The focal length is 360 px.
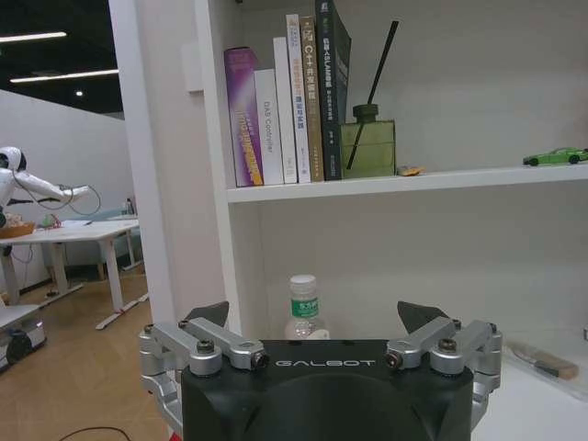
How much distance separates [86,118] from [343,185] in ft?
16.29

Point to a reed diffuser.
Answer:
[367,148]

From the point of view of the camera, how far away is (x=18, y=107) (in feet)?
11.82

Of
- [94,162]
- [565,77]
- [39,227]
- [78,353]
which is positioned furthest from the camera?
[94,162]

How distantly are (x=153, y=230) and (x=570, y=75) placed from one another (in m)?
0.87

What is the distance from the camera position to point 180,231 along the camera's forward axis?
777mm

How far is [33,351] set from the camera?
2.50 m

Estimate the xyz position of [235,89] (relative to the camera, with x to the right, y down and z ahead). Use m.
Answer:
(-0.089, -0.203, 0.537)

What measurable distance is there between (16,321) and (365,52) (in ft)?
9.14

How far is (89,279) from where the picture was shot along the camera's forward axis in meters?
4.14

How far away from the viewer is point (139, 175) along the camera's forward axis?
753 millimetres

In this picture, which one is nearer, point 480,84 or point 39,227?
point 480,84

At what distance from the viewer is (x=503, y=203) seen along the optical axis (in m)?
0.71

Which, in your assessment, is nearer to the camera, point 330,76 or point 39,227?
point 330,76

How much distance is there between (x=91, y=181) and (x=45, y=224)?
50.28 inches

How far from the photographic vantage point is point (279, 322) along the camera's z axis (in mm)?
781

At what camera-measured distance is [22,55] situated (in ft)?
17.27

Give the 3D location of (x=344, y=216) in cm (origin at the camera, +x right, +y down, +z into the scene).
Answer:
(10.1, -1.9, 73.7)
